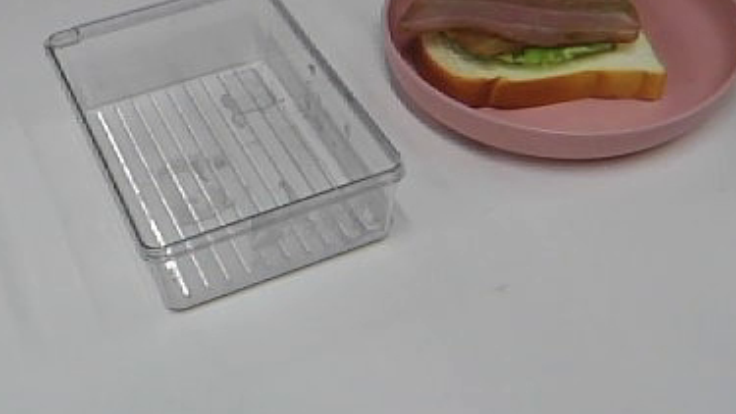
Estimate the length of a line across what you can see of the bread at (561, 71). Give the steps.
Physical size ≈ 13.5 cm
Opposite edges: (420, 71), (664, 71)
Size in the image = 664 - 420 = 244 px
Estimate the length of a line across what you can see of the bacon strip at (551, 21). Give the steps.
Physical size ≈ 13.5 cm
Opposite edges: (405, 15), (638, 25)
Size in the image = sqrt((638 - 405)^2 + (25 - 15)^2) = 233 px
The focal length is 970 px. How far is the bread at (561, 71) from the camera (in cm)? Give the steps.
Depth = focal length * physical size / size in the image = 970 * 13.5 / 244 = 53.7 cm
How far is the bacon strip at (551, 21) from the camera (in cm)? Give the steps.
Depth = focal length * physical size / size in the image = 970 * 13.5 / 233 = 56.2 cm
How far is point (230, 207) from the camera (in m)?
0.52
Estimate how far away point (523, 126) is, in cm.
51.1
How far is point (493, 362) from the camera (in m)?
0.45
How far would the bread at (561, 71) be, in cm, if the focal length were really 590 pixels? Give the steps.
Depth = focal length * physical size / size in the image = 590 * 13.5 / 244 = 32.6 cm
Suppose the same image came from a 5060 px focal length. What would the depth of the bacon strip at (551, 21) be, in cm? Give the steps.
Depth = focal length * physical size / size in the image = 5060 * 13.5 / 233 = 293.2 cm
